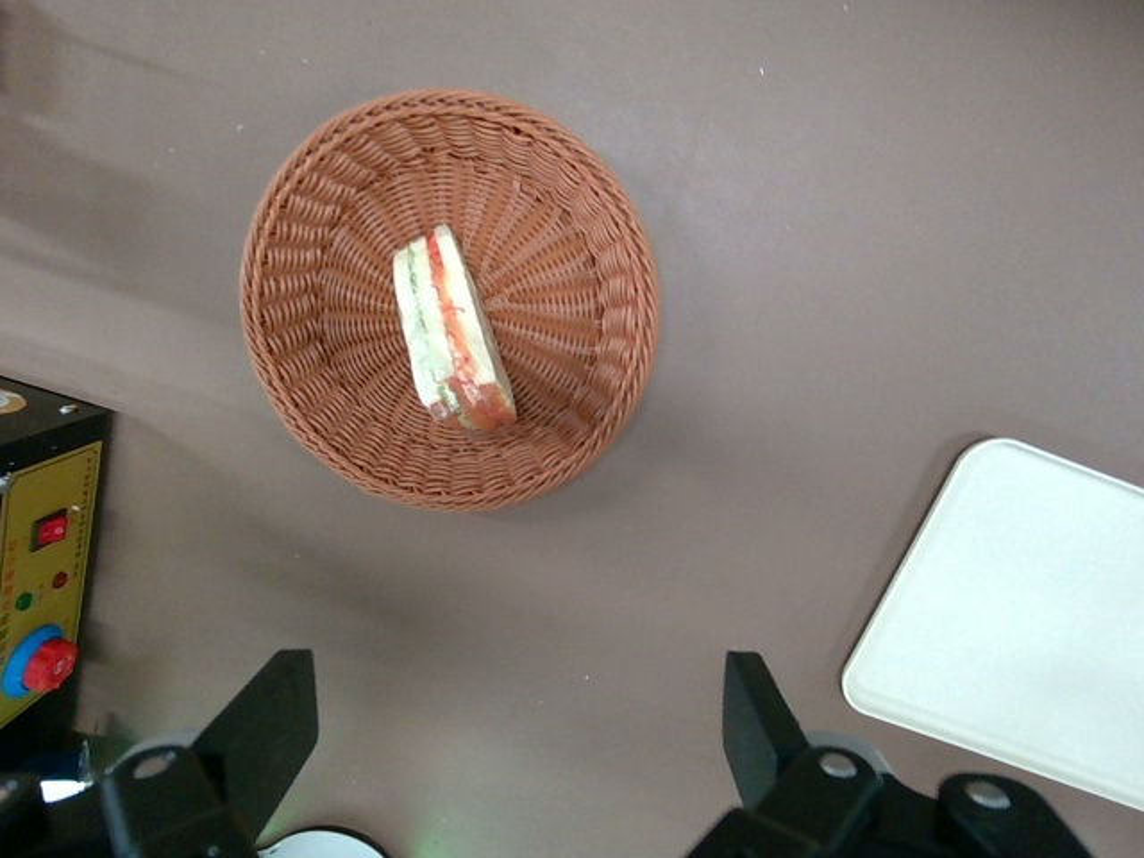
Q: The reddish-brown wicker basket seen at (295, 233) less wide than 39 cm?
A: yep
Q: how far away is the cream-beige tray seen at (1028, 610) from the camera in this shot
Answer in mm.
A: Roughly 582 mm.
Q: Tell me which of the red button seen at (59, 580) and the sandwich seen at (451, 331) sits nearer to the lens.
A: The sandwich sits closer.
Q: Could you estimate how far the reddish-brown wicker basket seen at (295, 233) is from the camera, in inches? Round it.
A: About 20 in from the camera.
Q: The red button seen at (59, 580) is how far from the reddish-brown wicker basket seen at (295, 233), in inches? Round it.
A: The distance is about 14 in.
